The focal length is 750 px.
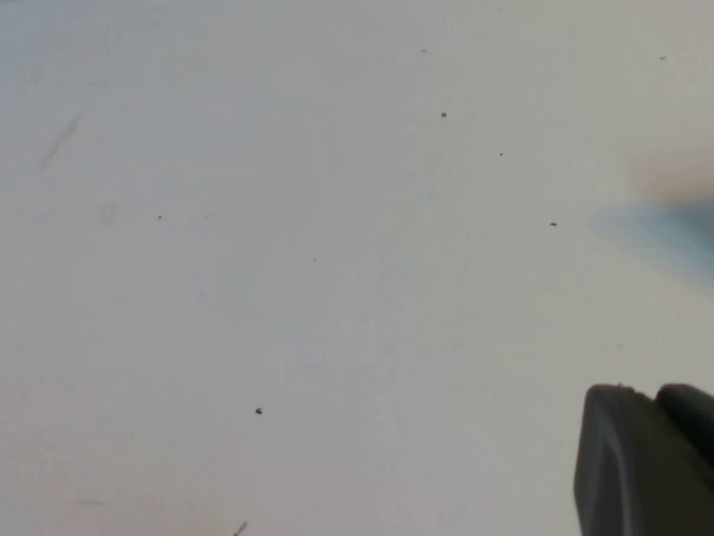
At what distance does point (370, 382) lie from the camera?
0.305 metres

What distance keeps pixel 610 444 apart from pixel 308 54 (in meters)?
0.438

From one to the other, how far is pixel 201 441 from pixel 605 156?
0.787 ft

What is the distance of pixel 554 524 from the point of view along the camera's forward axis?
256 mm

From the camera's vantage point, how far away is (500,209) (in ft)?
1.204

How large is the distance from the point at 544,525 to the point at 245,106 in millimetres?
308

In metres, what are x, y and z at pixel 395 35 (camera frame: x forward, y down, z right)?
(0.499, -0.152, 0.025)

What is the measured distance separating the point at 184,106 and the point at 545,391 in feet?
0.969

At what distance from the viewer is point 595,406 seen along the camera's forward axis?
4.34 inches

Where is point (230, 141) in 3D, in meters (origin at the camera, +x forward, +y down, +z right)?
(0.439, -0.073, -0.073)

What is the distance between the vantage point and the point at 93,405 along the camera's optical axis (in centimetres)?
31.6

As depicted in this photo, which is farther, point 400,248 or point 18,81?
point 18,81

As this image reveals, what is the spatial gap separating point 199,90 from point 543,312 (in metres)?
0.277

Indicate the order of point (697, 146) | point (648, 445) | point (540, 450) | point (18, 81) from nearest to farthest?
point (648, 445) → point (540, 450) → point (697, 146) → point (18, 81)

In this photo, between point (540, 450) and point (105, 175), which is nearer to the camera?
point (540, 450)

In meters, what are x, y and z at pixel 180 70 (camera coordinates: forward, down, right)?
(0.505, -0.131, -0.117)

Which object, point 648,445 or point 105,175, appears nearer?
point 648,445

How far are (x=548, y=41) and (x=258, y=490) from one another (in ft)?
1.077

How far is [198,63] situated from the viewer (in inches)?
20.04

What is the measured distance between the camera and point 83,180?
1.419ft

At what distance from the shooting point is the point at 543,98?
426mm

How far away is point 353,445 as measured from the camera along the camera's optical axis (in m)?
0.286

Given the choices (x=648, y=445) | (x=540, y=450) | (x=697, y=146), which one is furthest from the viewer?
(x=697, y=146)
